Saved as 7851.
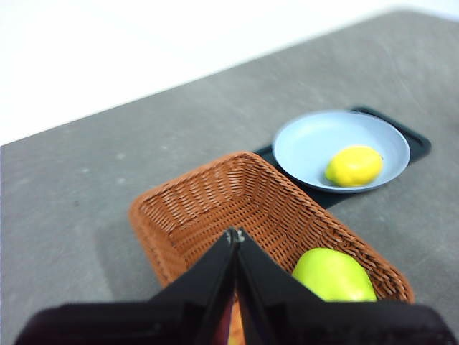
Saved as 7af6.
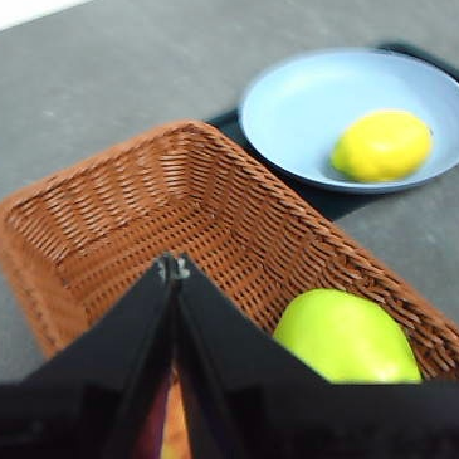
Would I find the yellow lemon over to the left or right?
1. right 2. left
1
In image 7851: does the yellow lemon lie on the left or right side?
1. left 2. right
2
